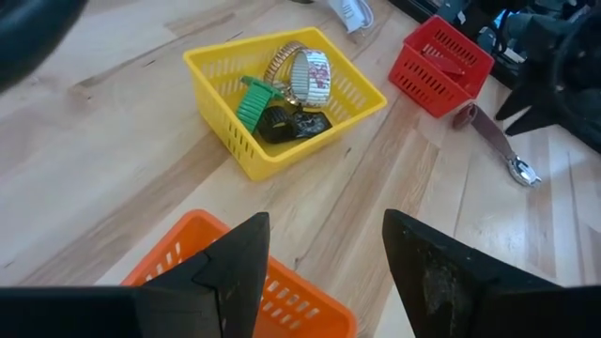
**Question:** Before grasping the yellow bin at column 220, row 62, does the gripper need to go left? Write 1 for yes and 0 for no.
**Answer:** 1

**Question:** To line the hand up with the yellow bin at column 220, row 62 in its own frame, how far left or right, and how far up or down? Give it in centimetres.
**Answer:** Aligning the claw with the yellow bin at column 220, row 62 in gripper coordinates takes 8.0 cm to the left and 5.5 cm up.

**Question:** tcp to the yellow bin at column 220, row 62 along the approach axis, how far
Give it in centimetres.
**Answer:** Approximately 17.4 cm.

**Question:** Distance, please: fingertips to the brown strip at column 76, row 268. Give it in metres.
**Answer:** Distance is 0.167 m.

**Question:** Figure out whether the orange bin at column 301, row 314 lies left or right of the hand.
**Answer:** I'm going with left.

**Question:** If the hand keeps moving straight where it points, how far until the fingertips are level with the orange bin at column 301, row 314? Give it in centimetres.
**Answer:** Estimated 4.4 cm.

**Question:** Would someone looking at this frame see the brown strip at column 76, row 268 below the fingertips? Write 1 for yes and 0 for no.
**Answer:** 1.

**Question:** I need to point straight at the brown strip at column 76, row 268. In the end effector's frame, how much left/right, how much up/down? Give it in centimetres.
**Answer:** It's 14.6 cm to the left and 6.1 cm down.

